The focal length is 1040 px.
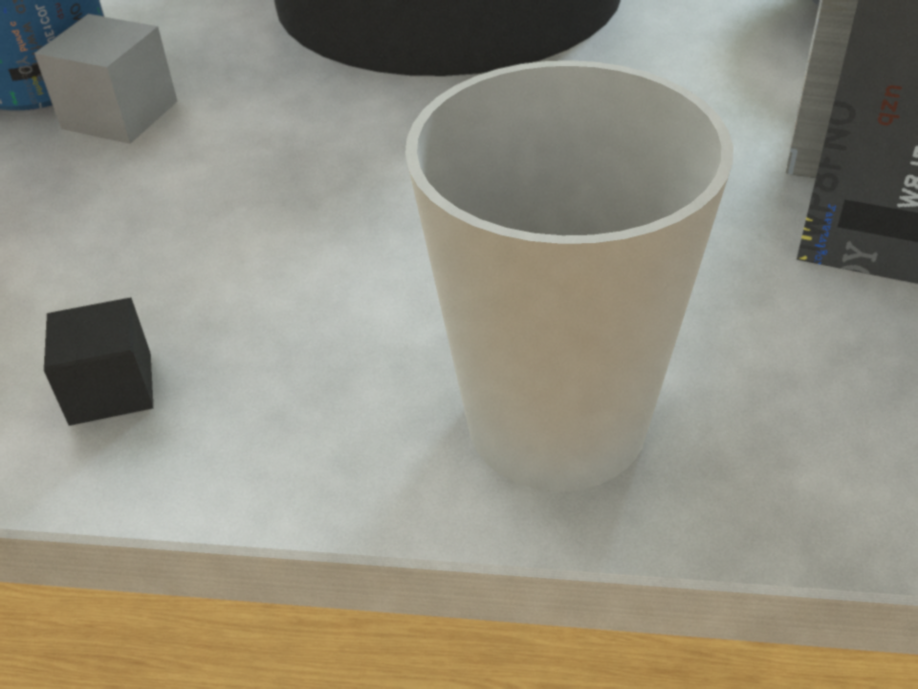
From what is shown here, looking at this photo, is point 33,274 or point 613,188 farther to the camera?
point 33,274

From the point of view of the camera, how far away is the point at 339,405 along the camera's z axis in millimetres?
357

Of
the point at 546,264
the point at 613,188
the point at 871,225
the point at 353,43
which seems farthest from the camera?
the point at 353,43

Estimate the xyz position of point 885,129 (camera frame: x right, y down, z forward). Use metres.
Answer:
(0.145, -0.073, 0.352)

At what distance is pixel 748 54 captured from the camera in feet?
1.694

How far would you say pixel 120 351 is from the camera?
1.110 feet

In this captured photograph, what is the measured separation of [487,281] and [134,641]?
1.199 metres

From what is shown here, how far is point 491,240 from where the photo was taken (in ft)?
0.814

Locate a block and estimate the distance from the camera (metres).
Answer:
(107, 77), 0.457 metres

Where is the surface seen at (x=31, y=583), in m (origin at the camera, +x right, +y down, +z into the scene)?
(-0.141, 0.079, 0.342)

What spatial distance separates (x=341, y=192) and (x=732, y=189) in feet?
0.544

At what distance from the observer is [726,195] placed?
1.421ft

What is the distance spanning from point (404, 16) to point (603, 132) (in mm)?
216

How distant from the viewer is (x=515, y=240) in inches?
9.61

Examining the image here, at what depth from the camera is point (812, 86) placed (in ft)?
1.351

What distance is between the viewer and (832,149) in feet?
1.196

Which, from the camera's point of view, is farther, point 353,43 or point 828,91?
point 353,43

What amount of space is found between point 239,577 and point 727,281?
0.683 ft
